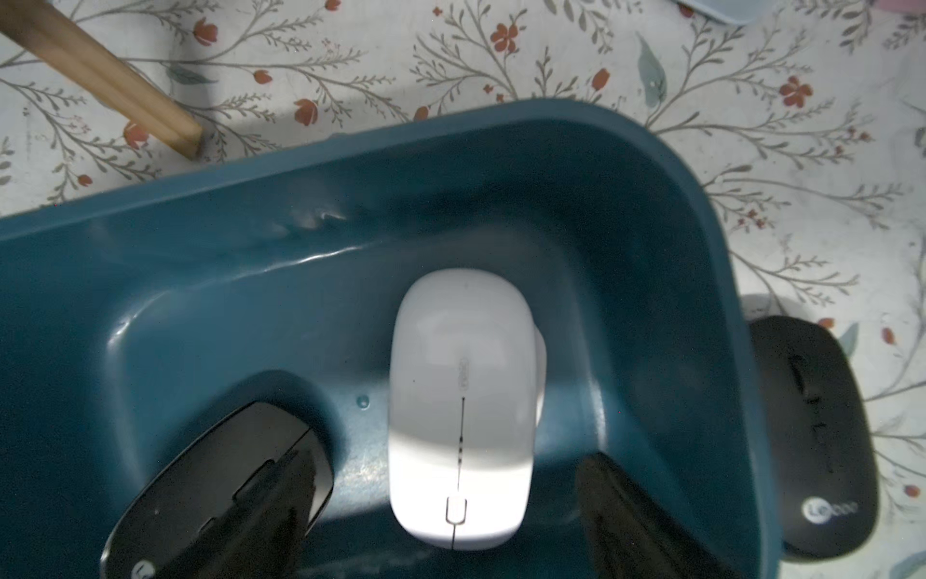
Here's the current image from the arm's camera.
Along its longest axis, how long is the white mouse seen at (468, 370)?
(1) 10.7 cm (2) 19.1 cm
1
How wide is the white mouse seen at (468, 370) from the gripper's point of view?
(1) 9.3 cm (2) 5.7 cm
2
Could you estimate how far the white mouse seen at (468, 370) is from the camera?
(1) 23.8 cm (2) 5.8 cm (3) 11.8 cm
3
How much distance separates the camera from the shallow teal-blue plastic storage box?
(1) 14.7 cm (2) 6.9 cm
1
